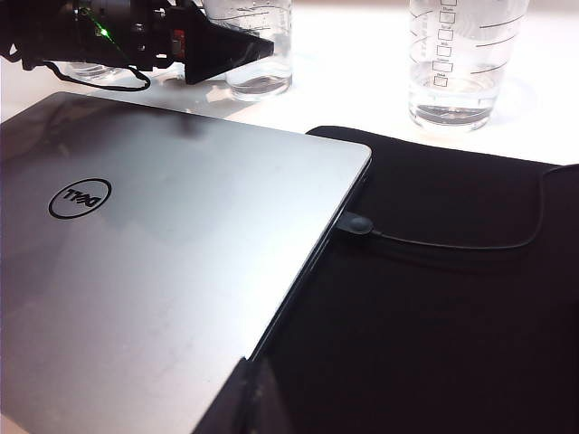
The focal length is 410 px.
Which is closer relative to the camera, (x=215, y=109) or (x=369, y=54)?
(x=215, y=109)

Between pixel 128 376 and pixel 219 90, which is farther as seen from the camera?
pixel 219 90

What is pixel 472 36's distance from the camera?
27.2 centimetres

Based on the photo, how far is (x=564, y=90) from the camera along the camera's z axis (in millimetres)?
359

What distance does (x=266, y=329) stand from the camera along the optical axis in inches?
7.43

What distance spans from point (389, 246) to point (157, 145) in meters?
0.187

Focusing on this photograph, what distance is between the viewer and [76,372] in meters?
0.179

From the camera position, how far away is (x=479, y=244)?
0.232 meters

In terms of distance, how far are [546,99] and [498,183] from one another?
14.2 centimetres

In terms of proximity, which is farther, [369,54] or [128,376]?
[369,54]

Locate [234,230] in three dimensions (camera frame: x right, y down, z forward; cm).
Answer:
(-3.4, 0.8, 23.4)

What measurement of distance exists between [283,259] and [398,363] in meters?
0.074

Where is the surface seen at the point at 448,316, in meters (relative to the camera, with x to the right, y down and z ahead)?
(0.075, 0.049, 0.202)

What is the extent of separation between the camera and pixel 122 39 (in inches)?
12.72

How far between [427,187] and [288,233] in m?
0.105

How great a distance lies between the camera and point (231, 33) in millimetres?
339

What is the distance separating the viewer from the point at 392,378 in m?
0.182

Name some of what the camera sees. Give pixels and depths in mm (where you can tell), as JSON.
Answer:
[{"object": "cable", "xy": [451, 245]}, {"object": "cup", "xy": [261, 80], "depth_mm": 379}, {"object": "black mat", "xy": [434, 299], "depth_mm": 209}]
